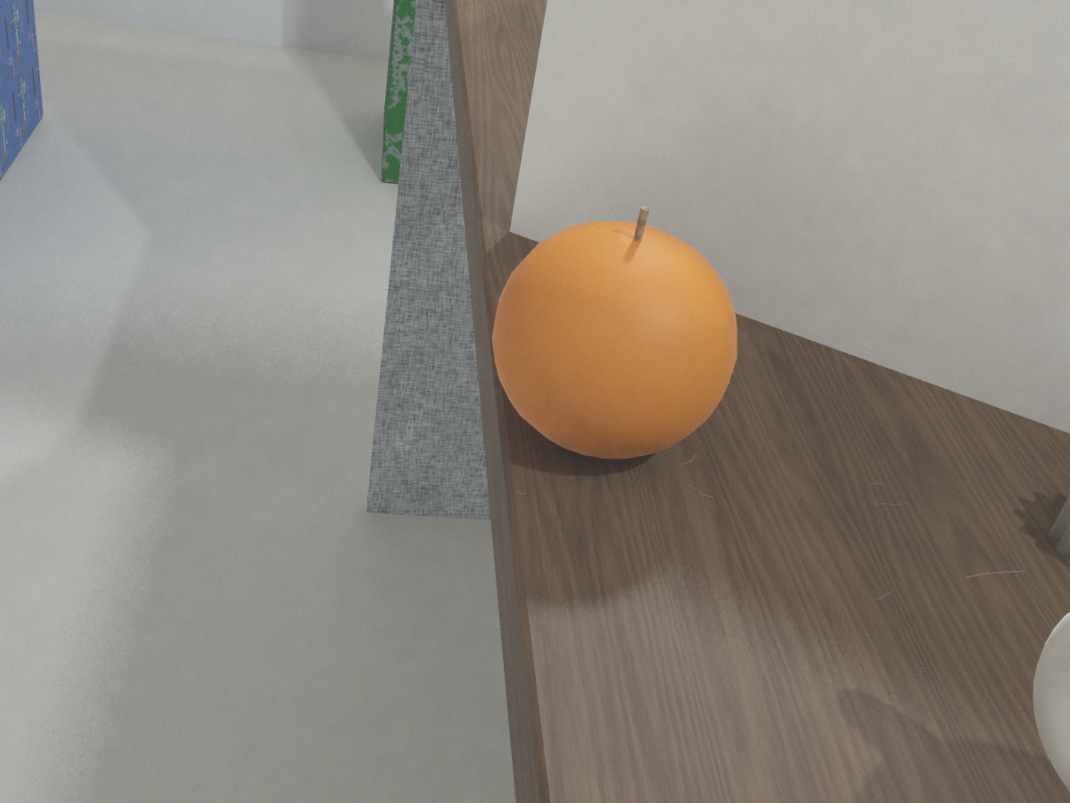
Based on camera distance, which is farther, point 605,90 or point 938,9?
point 605,90

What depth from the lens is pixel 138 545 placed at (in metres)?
1.29

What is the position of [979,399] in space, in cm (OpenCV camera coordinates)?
(16.4, -0.1, 42.7)

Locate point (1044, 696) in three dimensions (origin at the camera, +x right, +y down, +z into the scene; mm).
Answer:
(113, 65, 256)

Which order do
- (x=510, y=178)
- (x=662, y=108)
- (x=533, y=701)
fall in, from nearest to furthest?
(x=533, y=701), (x=662, y=108), (x=510, y=178)

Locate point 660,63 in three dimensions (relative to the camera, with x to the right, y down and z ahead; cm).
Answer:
(4.5, -12.2, 41.8)

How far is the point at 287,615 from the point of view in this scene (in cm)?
124.5

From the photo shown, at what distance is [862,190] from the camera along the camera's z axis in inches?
16.08

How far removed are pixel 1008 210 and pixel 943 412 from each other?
2.93 inches

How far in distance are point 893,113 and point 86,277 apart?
1.56m

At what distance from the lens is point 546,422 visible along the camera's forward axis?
1.105 ft

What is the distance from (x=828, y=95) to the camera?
398 mm

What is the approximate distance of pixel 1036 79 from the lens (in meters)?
0.37

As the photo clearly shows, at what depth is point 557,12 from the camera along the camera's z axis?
425mm

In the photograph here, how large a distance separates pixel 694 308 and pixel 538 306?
4.4 centimetres

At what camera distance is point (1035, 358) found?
1.347 ft

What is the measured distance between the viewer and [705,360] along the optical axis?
12.86 inches

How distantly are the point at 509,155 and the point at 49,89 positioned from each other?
2012mm

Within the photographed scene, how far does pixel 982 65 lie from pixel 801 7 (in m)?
0.06

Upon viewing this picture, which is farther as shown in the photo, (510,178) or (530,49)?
(530,49)

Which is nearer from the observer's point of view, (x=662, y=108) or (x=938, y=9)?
(x=938, y=9)

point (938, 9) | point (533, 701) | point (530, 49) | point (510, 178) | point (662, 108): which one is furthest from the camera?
point (530, 49)

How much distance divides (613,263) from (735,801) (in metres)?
0.15
